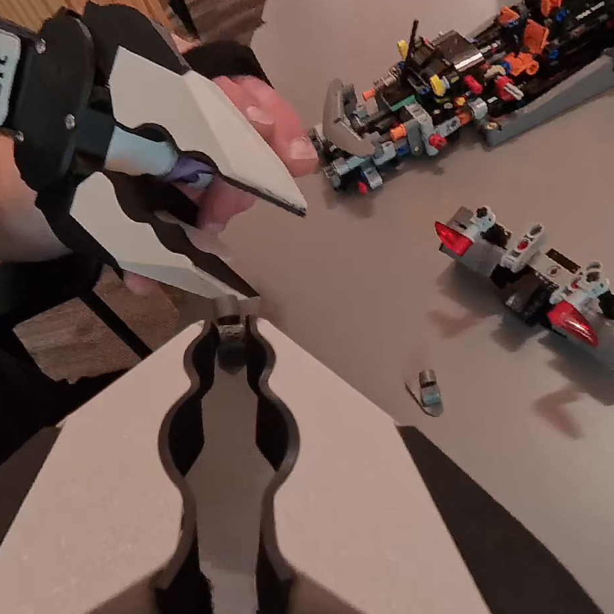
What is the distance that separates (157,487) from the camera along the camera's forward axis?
7.6 centimetres

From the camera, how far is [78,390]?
1.468 feet

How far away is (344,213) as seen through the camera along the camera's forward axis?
1.268 feet

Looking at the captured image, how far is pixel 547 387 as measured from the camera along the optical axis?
25.1 cm

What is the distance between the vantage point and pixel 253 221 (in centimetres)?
42.4

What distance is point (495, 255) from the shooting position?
10.99 inches

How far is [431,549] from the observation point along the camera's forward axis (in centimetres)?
7.2

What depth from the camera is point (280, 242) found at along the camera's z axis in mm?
393
